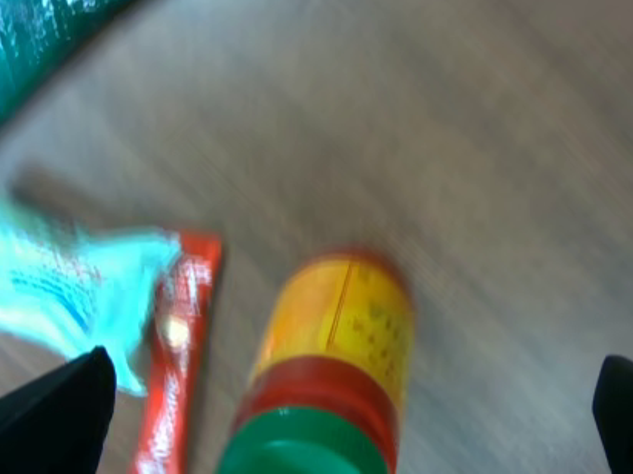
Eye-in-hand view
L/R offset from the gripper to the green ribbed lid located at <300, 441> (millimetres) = 15 left
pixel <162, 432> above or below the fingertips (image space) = below
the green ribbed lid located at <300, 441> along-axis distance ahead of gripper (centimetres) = 2.2
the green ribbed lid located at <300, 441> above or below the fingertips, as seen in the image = below
